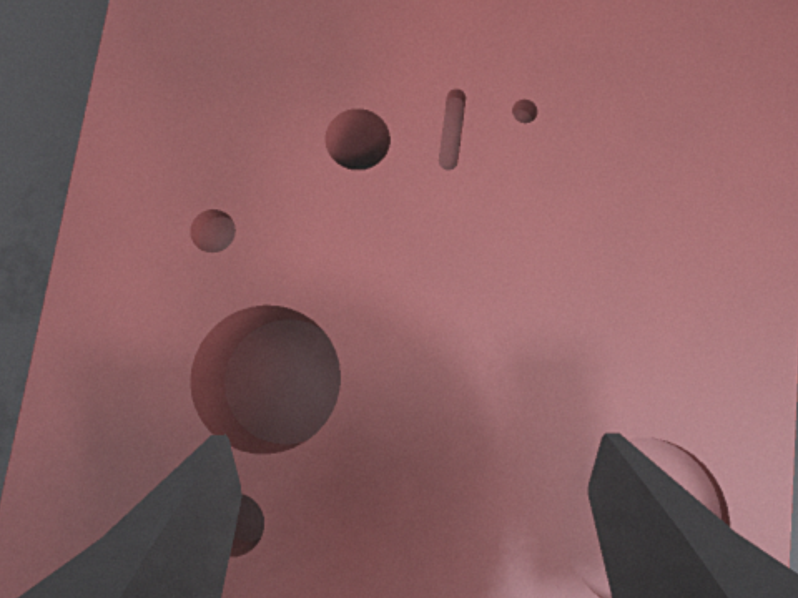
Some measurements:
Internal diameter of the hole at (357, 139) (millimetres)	17
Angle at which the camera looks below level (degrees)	80
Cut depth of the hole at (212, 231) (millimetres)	6
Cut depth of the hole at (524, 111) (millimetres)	5
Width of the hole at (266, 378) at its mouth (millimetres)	36
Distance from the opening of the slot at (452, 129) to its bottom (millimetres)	4
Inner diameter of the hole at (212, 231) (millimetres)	11
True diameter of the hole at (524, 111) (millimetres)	7
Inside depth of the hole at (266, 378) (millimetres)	26
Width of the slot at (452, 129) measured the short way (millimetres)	5
